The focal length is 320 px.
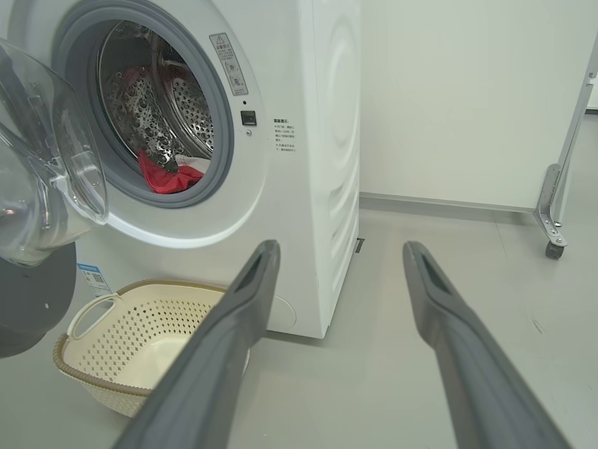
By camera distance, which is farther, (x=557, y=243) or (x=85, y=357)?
(x=557, y=243)

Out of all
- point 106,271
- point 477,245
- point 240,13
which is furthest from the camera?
point 477,245

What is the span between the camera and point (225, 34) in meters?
0.438

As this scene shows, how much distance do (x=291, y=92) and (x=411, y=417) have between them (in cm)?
54.4

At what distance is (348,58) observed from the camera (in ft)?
2.065

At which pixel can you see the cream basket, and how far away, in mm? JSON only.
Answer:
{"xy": [129, 338], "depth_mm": 652}

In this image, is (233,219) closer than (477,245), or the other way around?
(233,219)

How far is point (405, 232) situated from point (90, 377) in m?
0.884

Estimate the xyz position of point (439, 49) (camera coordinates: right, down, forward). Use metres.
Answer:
(0.369, -0.460, 0.833)

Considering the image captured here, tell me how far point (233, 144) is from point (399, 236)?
0.674 m

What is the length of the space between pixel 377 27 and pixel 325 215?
600 mm

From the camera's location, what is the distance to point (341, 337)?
0.674m

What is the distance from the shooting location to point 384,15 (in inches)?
32.76

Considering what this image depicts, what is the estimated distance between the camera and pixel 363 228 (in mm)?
1083

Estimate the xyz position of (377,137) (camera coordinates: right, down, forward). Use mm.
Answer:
(243, -271, 988)

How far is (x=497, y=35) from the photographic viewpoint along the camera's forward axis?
0.779 metres

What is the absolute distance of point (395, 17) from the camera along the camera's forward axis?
0.826m

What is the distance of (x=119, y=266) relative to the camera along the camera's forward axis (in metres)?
0.704
